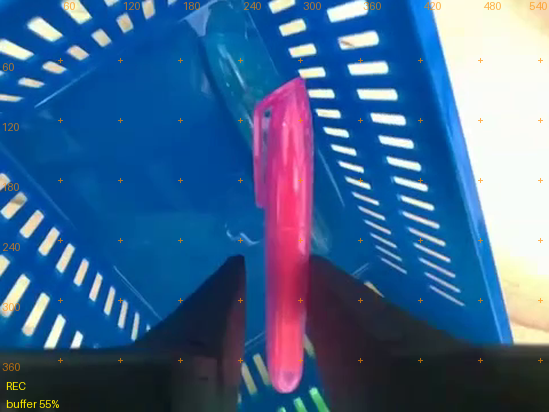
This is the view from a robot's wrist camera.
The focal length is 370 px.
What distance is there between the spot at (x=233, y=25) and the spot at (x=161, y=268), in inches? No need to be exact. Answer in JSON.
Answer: {"estimate_in": 3}
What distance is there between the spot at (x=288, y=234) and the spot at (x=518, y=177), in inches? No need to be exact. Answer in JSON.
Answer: {"estimate_in": 6}
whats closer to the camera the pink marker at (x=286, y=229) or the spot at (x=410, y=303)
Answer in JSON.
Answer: {"estimate": "pink marker at (x=286, y=229)"}
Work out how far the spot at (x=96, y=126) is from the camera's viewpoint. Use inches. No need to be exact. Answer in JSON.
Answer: {"estimate_in": 4}
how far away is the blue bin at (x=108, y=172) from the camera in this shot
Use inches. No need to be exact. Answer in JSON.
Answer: {"estimate_in": 5}
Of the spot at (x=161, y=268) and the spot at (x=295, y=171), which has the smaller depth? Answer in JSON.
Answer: {"estimate": "spot at (x=295, y=171)"}
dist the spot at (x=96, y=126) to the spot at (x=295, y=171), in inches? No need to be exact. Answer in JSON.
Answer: {"estimate_in": 3}
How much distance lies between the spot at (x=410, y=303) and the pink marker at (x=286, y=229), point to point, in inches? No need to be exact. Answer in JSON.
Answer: {"estimate_in": 3}
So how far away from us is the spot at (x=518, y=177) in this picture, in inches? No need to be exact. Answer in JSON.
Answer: {"estimate_in": 7}
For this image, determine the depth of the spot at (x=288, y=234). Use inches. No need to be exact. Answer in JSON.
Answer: {"estimate_in": 4}
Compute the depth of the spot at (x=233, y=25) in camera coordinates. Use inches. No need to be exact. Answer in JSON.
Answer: {"estimate_in": 4}
